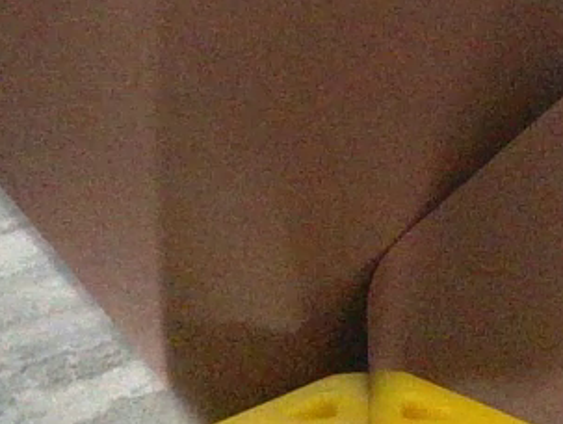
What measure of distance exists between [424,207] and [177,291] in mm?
34

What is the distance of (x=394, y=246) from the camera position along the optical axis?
3.82 inches

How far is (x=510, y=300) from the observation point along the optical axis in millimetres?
102

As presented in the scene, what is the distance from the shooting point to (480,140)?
0.100 metres

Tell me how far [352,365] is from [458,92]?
4.0cm

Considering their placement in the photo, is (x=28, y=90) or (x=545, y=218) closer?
(x=28, y=90)

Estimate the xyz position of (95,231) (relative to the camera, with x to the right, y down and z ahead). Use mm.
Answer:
(-21, 2, 86)

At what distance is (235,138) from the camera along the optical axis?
9.0 cm

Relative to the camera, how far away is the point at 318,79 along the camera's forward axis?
9.3cm

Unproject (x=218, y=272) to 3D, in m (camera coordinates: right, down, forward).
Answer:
(-0.007, 0.007, 0.090)

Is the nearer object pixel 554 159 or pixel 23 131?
pixel 23 131

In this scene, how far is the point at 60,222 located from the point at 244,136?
0.023 metres

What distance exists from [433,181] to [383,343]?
0.023 meters

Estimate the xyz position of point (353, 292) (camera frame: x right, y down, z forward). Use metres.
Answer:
(0.010, 0.010, 0.096)

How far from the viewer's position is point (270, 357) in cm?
9.3

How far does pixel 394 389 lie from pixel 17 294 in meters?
0.044

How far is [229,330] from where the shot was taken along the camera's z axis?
91 millimetres

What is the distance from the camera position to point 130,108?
0.283ft

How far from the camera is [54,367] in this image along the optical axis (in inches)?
3.41
